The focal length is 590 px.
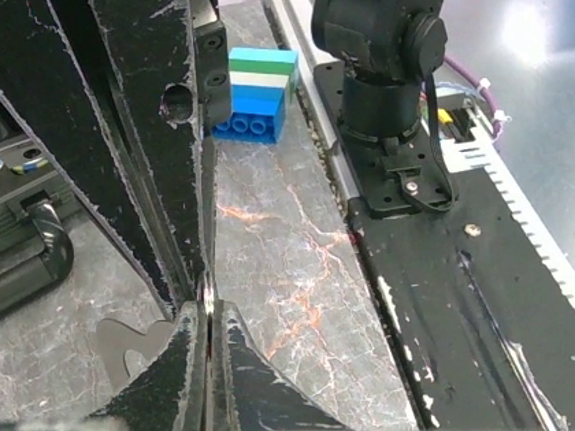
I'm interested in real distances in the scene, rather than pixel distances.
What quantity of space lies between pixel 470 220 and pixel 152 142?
0.354 meters

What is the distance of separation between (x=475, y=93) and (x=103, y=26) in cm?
48.1

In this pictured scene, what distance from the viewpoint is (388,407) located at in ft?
1.169

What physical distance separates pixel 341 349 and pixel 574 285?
0.161 m

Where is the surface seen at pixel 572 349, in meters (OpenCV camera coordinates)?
(0.172, 0.082, 0.378)

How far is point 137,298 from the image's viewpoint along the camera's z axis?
41.1cm

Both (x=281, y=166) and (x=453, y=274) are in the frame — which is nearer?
(x=453, y=274)

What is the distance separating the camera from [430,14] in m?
0.412

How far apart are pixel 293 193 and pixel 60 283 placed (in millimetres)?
193

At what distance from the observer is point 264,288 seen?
417mm

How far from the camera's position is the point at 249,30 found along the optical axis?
2.138 ft

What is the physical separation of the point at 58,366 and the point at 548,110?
1.465 ft

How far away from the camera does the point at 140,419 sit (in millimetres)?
77

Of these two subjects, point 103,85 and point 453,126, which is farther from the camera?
point 453,126

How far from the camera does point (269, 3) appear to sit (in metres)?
0.688

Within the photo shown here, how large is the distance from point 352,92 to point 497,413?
0.832 ft

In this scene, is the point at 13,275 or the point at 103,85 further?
the point at 13,275

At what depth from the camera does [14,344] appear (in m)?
0.386

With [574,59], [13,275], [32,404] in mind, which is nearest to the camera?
[32,404]

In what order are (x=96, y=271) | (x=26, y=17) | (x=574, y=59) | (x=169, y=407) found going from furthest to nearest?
(x=574, y=59), (x=96, y=271), (x=26, y=17), (x=169, y=407)

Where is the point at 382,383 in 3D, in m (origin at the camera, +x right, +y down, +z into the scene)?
(0.057, 0.103, 0.367)

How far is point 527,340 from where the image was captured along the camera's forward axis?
0.384 m

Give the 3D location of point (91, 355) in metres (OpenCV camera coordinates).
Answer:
(-0.132, 0.094, 0.380)
